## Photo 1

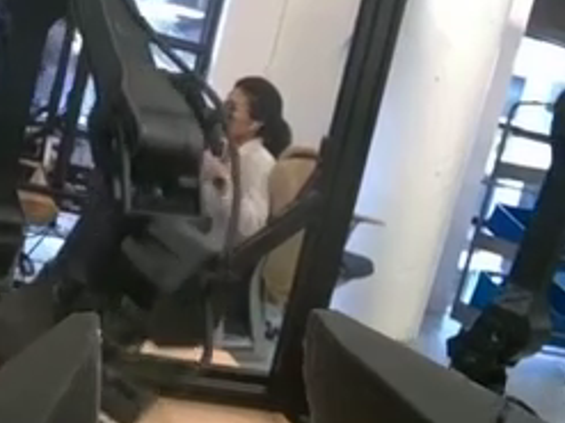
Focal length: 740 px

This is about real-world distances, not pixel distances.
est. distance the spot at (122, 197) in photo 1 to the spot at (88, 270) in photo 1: 64 millimeters
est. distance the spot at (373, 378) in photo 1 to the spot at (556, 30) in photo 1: 4940 millimeters
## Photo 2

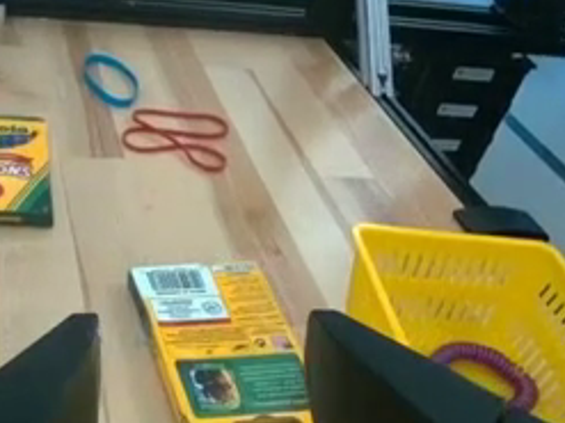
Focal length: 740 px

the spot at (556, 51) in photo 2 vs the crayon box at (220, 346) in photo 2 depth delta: 479 millimeters
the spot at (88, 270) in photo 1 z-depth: 510 millimeters
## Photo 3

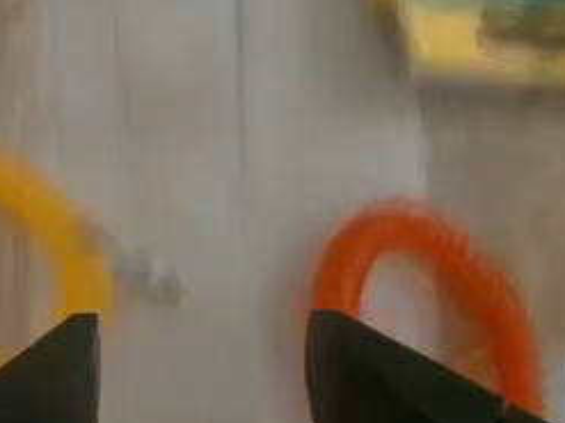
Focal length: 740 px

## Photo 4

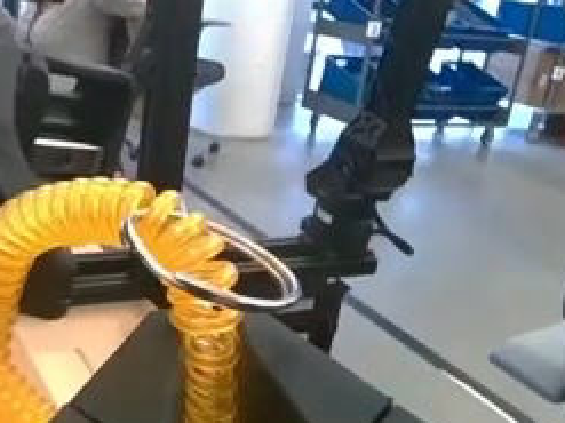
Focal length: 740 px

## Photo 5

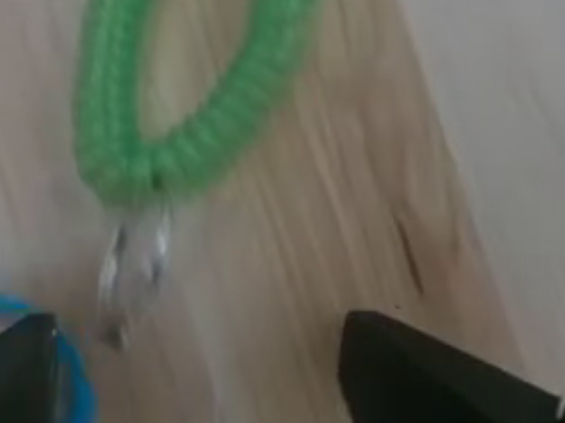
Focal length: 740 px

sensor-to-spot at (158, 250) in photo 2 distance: 413 millimeters
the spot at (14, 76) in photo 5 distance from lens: 94 millimeters
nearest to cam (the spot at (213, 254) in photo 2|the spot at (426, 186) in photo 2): the spot at (213, 254) in photo 2
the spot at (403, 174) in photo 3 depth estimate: 173 millimeters
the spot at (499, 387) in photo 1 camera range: 905 millimeters
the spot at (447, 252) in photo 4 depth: 3675 millimeters
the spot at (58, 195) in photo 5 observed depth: 95 millimeters
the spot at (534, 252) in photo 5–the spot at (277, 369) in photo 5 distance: 35 millimeters
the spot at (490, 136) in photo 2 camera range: 861 millimeters
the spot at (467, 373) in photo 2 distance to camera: 397 millimeters
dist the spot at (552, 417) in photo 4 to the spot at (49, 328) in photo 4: 2109 millimeters
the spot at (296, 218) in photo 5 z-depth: 97 millimeters
